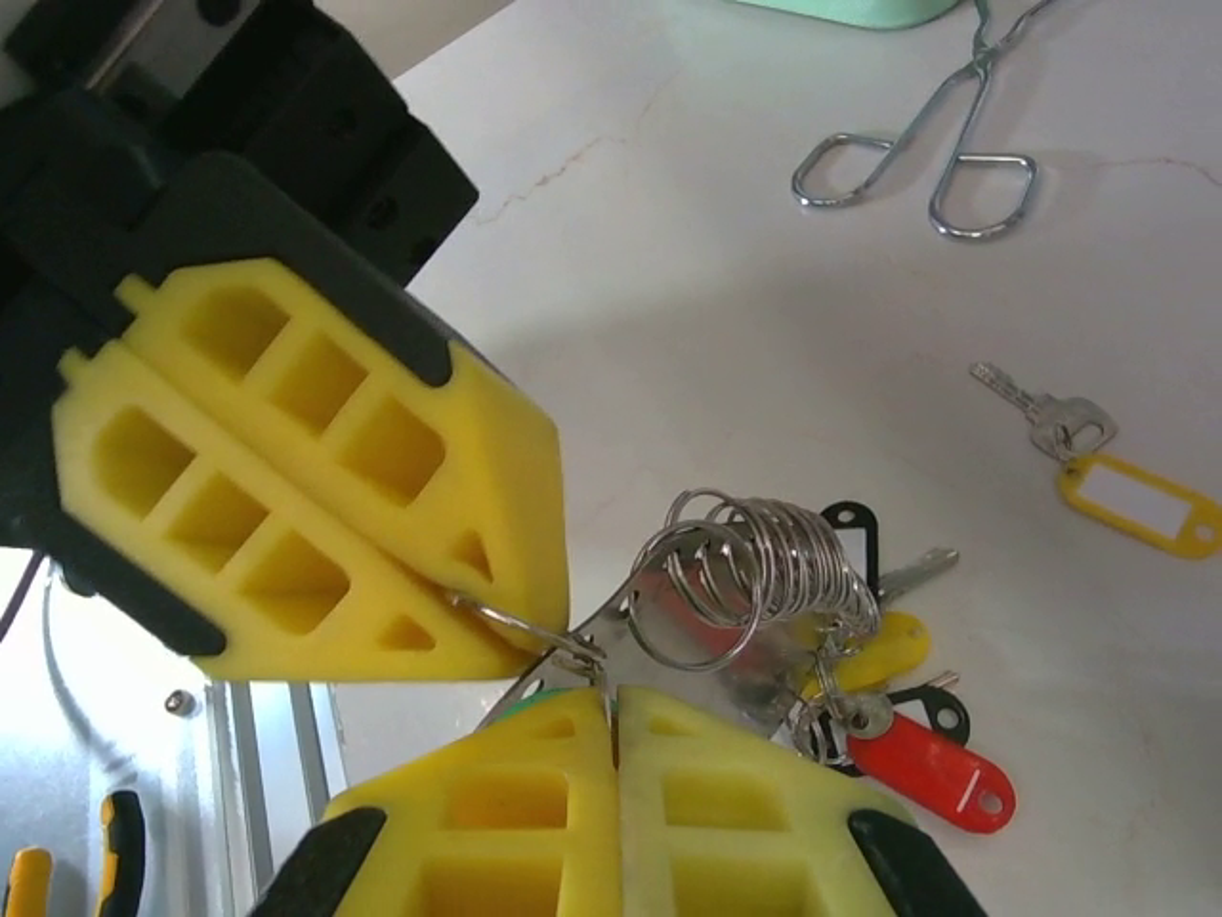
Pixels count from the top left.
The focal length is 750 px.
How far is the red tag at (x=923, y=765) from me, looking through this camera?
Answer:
22.3 cm
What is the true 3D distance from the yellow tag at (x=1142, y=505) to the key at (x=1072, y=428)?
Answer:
3.4 cm
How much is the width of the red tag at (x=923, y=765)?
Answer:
2.0 cm
